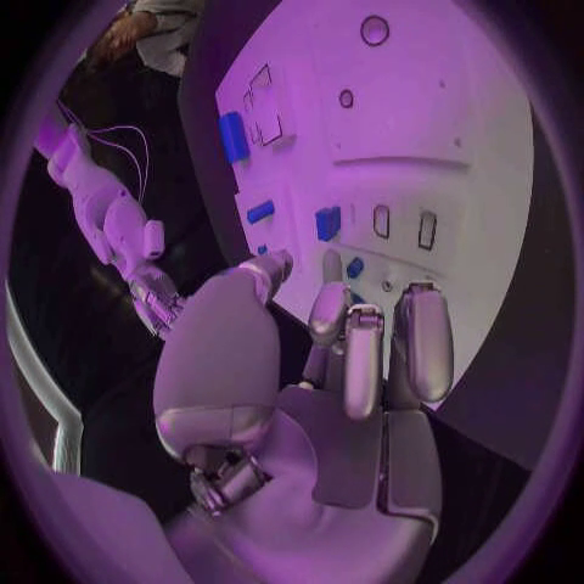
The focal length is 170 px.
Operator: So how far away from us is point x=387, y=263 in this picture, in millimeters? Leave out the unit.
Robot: 137
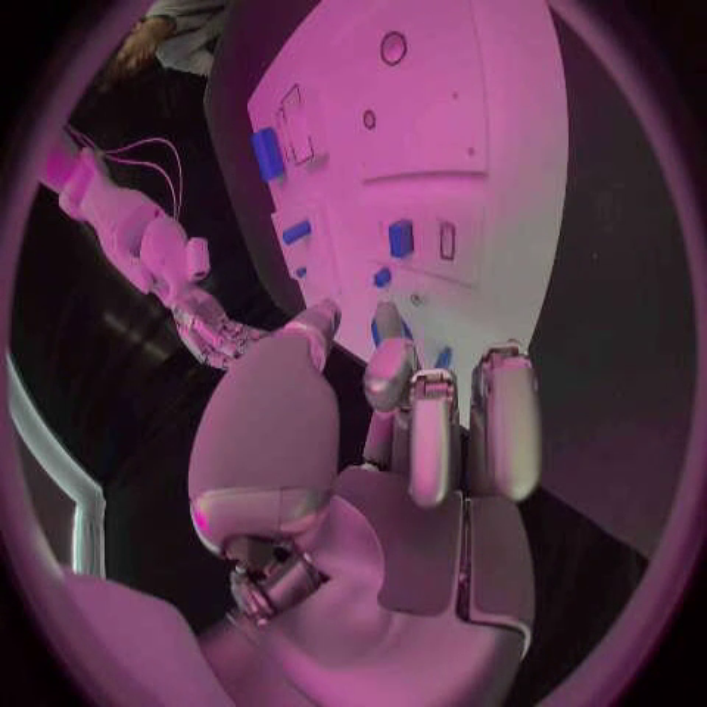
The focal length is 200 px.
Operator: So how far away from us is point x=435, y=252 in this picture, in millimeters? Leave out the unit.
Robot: 144
